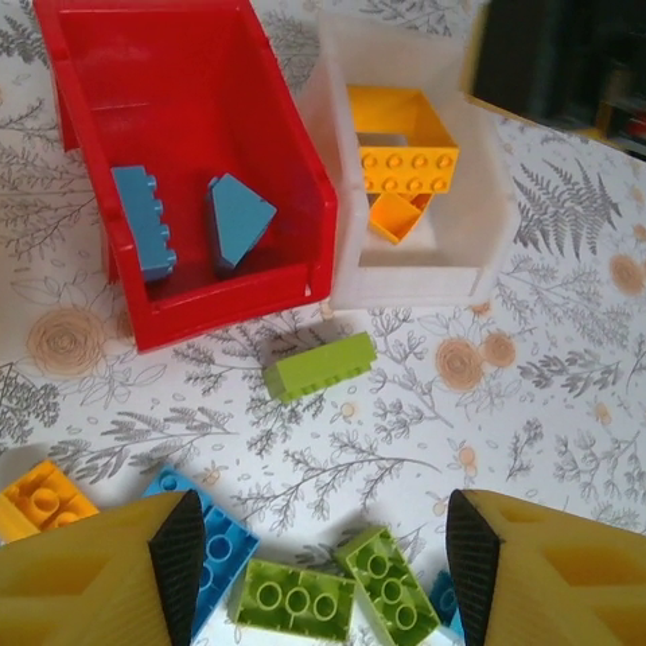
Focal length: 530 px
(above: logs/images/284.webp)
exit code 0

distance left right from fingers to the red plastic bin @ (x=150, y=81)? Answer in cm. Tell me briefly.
About 10.8 cm left, I think.
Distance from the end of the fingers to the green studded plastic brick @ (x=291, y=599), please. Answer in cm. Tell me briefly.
Looks like 21.7 cm.
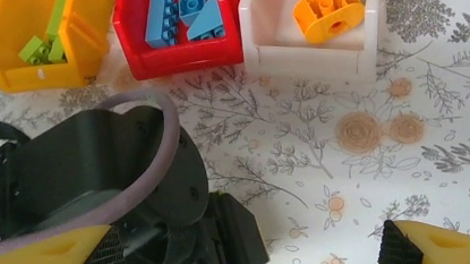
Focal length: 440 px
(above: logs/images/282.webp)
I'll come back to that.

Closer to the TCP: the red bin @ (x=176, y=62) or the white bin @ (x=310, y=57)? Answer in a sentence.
The white bin is nearest.
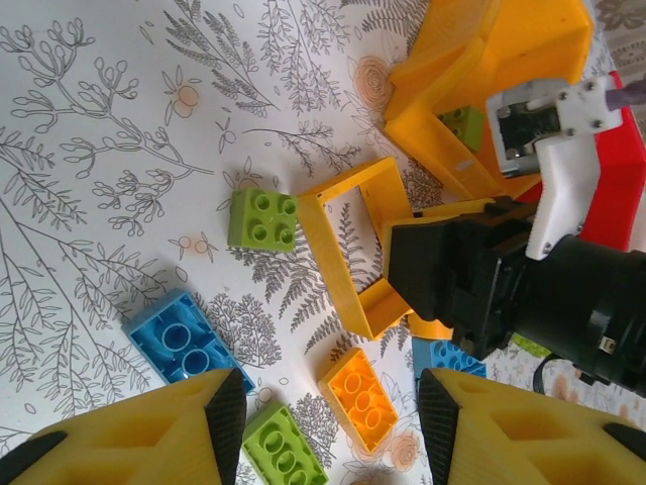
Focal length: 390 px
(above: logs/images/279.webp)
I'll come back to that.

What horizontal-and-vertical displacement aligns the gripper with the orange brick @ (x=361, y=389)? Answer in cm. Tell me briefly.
2.0 cm right and 12.4 cm down in the tool frame.
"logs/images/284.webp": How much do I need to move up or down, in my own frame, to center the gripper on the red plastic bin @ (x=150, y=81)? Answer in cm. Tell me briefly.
6.6 cm up relative to the gripper axis.
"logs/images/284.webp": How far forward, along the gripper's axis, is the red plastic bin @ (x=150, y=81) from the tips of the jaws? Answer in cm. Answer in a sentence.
That'd be 29.4 cm.
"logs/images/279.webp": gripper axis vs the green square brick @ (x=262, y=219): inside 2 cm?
No
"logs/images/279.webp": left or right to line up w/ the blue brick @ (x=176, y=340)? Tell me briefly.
My answer: left.
